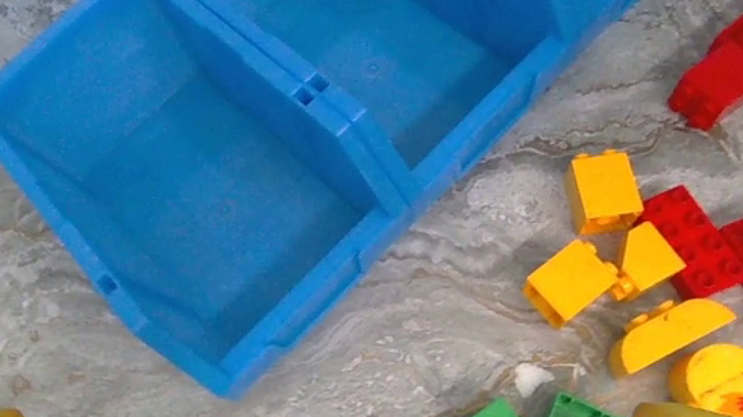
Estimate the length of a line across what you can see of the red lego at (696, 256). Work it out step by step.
Actual span ≈ 6.3 cm
Edges: (656, 195), (719, 291)
Apparent span = sqrt((719 - 656)^2 + (291 - 195)^2) = 115 px
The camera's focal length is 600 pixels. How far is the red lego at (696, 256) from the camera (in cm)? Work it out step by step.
Depth = focal length * actual span / apparent span = 600 * 6.3 / 115 = 32.9 cm
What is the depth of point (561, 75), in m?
0.414
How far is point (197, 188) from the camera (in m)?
0.436
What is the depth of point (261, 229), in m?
0.414
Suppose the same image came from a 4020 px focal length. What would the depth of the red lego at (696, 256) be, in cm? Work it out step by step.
Depth = focal length * actual span / apparent span = 4020 * 6.3 / 115 = 220.2 cm
